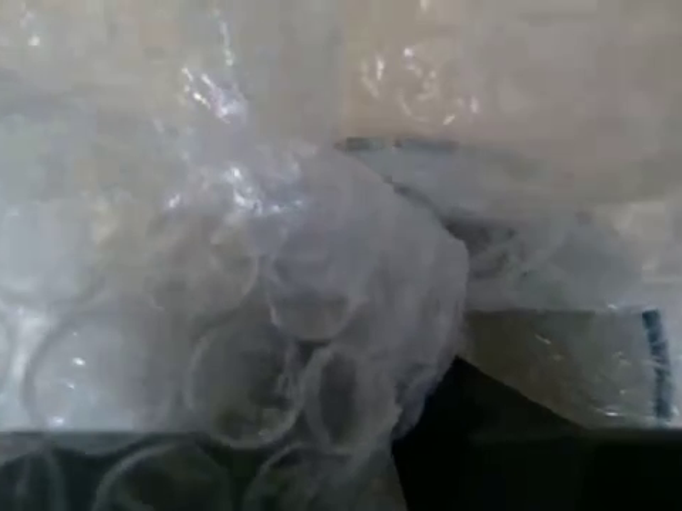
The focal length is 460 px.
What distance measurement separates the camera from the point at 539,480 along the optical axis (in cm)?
4.4

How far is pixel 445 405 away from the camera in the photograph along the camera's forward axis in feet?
0.221

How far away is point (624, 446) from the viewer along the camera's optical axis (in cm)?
3.5

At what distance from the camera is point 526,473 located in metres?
0.046

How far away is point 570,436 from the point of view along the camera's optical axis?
0.040 metres

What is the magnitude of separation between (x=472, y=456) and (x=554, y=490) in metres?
0.016

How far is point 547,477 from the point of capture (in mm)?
43

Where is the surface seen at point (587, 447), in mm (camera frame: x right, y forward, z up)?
(20, 38, -16)

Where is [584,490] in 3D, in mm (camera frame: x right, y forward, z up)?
(20, 38, -19)

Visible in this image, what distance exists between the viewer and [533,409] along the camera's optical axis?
64 mm

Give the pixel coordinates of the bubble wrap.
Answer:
(294, 284)

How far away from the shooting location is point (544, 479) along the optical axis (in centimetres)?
4.3
